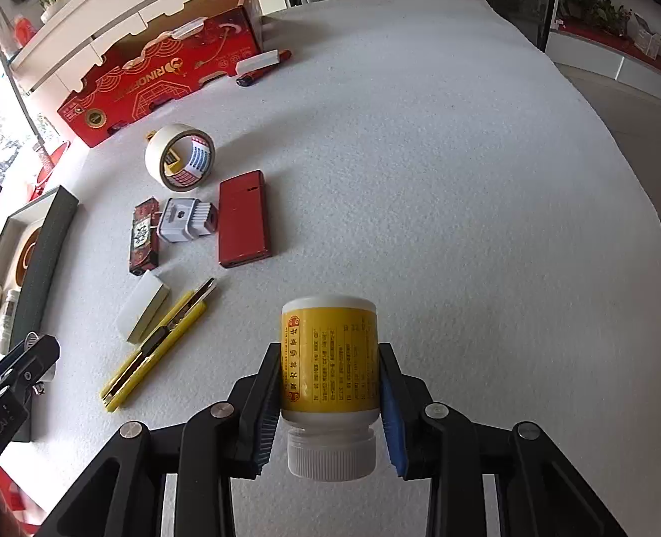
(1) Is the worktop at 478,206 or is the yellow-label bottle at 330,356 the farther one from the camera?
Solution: The worktop
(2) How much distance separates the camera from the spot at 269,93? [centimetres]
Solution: 27.3 cm
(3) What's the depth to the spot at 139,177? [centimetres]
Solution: 25.9 cm
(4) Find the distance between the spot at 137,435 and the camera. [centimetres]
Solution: 6.0 cm
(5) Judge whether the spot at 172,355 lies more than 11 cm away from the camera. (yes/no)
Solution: Yes
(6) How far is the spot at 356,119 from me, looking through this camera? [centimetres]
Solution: 23.2 cm
